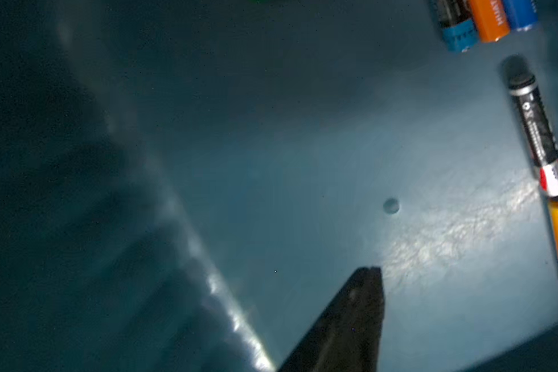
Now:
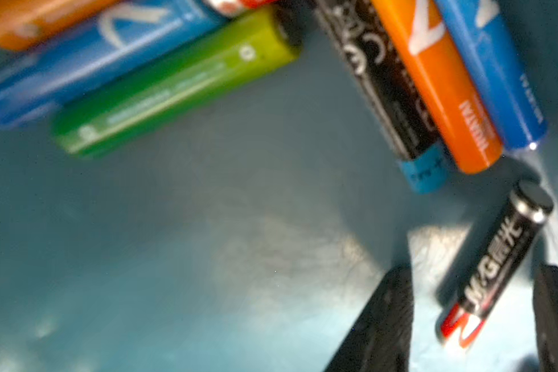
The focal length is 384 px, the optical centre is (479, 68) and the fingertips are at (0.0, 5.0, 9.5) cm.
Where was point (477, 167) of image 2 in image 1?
[493, 37]
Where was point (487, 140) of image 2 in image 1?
[501, 19]
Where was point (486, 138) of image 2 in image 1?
[501, 17]
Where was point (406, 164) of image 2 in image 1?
[449, 29]
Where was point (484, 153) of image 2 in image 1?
[499, 28]
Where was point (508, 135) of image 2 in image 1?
[514, 19]
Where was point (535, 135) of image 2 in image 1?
[530, 20]
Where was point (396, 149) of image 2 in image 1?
[445, 17]
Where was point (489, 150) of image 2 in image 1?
[502, 26]
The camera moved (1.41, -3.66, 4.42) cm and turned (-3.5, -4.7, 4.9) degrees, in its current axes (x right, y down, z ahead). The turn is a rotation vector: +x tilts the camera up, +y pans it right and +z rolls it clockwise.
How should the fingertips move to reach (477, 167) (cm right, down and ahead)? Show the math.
Match in image 1: (493, 37)
Lens distortion: small
With the camera's turn undone = (493, 37) rotated by (3.5, 4.7, -4.9) degrees = (521, 11)
Shift in y = 11 - 167 = -156 px
Pixels from centre = 11 - 68 = -57 px
Depth = (focal length × move down - pixels from centre × move ahead) / shift = (384 × (-3.66) - (-57) × 4.42) / (-156) = (-1405.44 - (-251.94)) / (-156) = -1153.5 / (-156) = 7.4 cm
Right of the camera = (x - centre x) × depth / focal length = (477 - 479) × 7.4 / 384 = 0.0 cm
Down from the camera = (y - centre y) × depth / focal length = (167 - 68) × 7.4 / 384 = 1.9 cm
From the fingertips = (right, down, depth) - fingertips = (0.0, 1.9, 7.4) - (0.0, 5.0, 9.5) = (0.0, -3.1, -2.1) cm
Between the fingers? no
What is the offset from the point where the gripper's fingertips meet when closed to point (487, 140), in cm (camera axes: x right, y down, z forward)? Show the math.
Match in image 1: (501, 19)
Lens distortion: small
With the camera's turn undone = (501, 19) rotated by (3.5, 4.7, -4.9) degrees = (528, -9)
Shift in y = -9 - 140 = -149 px
Pixels from centre = -9 - 68 = -77 px
Depth = (focal length × move down - pixels from centre × move ahead) / shift = (384 × (-3.66) - (-77) × 4.42) / (-149) = (-1405.44 - (-340.34)) / (-149) = -1065.1 / (-149) = 7.1 cm
Right of the camera = (x - centre x) × depth / focal length = (487 - 479) × 7.1 / 384 = 0.1 cm
Down from the camera = (y - centre y) × depth / focal length = (140 - 68) × 7.1 / 384 = 1.3 cm
From the fingertips = (right, down, depth) - fingertips = (0.1, 1.3, 7.1) - (0.0, 5.0, 9.5) = (0.1, -3.7, -2.4) cm
Between the fingers? no
